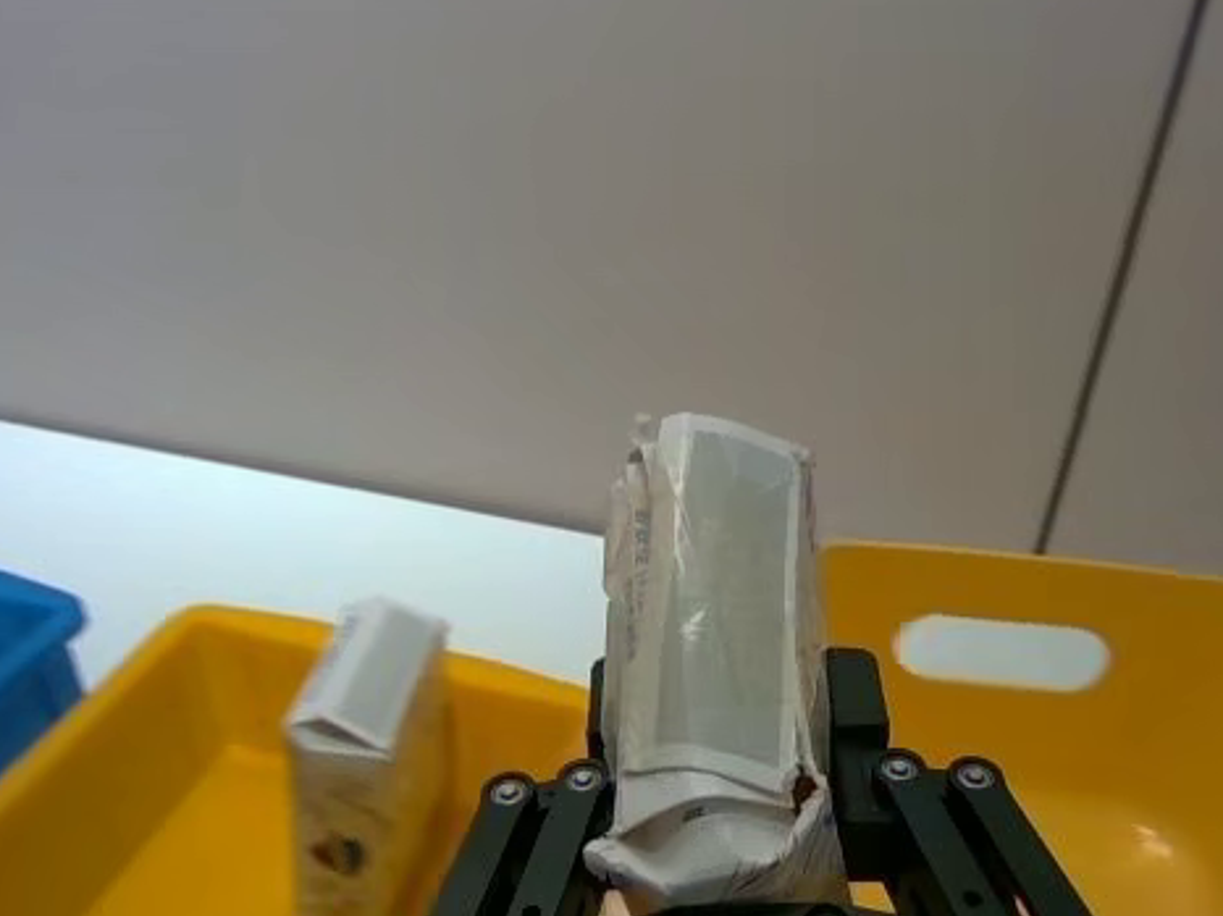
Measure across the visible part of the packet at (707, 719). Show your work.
True size ≈ 6.2 cm
Edge pixels: (693, 415), (716, 897)
Size in pixels = √((716 - 693)² + (897 - 415)²) = 483 px
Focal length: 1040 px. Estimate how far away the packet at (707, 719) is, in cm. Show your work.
Depth = focal length · true size / size in pixels = 1040 · 6.2 / 483 = 13.3 cm
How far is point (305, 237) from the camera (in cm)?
51.2
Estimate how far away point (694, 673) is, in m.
0.12
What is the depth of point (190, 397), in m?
0.59
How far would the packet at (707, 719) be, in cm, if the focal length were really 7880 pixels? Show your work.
Depth = focal length · true size / size in pixels = 7880 · 6.2 / 483 = 101.2 cm
